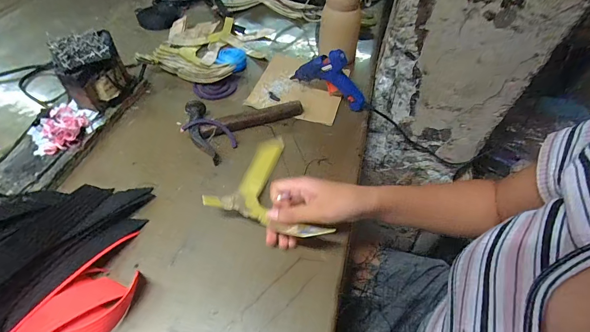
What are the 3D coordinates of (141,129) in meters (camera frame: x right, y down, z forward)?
(-0.258, -0.062, 0.521)

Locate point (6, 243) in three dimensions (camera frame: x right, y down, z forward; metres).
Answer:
(-0.291, 0.078, 0.312)

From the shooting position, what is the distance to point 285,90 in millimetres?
569

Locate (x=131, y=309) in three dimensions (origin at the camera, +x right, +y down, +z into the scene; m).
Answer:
(-0.180, 0.158, 0.341)

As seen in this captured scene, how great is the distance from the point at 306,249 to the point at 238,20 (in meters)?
0.603

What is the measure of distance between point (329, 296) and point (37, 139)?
0.471 m

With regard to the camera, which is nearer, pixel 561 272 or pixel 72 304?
pixel 561 272

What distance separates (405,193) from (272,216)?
6.59 inches

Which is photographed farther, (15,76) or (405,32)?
(15,76)

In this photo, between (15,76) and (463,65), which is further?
(15,76)

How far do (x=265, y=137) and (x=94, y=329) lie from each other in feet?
1.044

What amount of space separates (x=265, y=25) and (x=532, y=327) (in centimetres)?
73.6

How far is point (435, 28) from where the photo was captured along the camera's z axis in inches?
16.43

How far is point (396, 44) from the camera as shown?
0.471m

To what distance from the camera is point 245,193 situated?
404 mm

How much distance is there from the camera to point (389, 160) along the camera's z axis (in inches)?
25.06

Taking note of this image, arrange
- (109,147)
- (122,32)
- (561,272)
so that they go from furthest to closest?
(122,32) > (109,147) > (561,272)

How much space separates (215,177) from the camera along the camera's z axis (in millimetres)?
449

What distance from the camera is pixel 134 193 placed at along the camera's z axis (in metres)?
0.426

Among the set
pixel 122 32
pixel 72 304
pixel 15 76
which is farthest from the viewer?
pixel 122 32

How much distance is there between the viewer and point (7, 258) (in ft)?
1.015

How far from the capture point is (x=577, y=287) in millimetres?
201

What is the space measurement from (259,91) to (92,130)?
274 millimetres
